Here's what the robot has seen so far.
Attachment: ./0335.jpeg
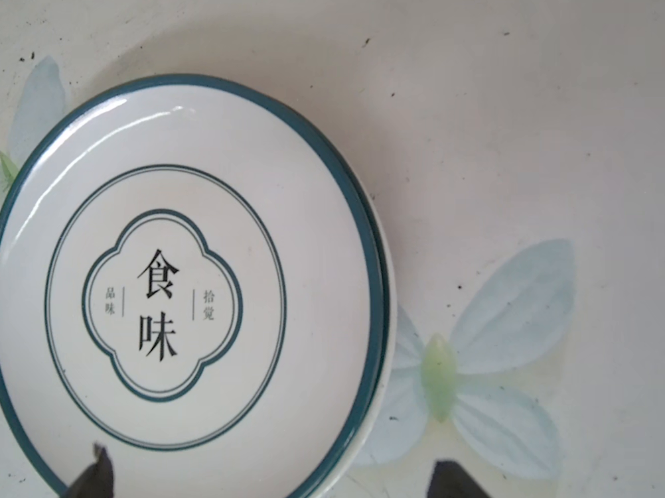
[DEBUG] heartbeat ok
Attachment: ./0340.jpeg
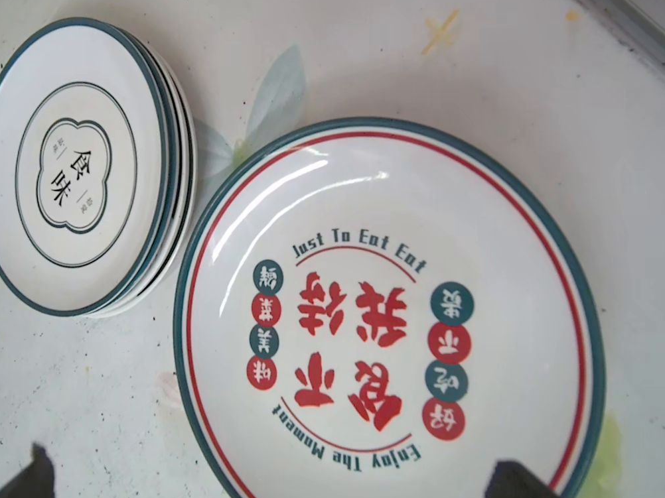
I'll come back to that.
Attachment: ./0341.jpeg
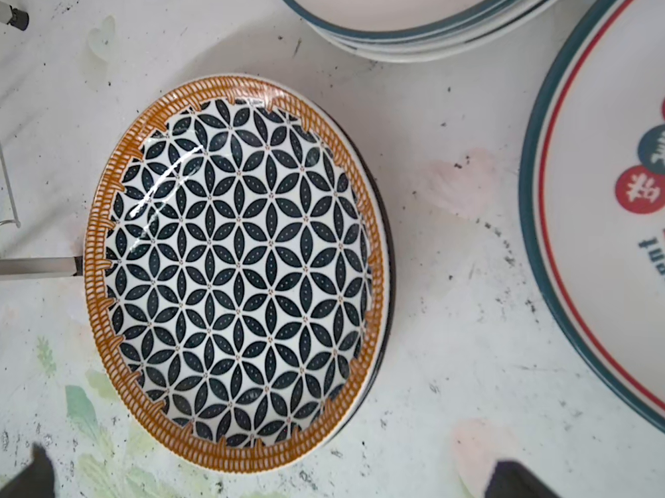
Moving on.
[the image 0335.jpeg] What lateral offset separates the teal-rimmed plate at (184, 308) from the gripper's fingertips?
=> Left 3.6 cm.
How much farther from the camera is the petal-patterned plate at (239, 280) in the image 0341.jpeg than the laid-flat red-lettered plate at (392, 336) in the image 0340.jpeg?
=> 6.0 cm.
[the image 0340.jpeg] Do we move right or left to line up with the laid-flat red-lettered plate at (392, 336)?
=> Right.
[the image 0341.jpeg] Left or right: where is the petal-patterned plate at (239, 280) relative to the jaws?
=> Left.
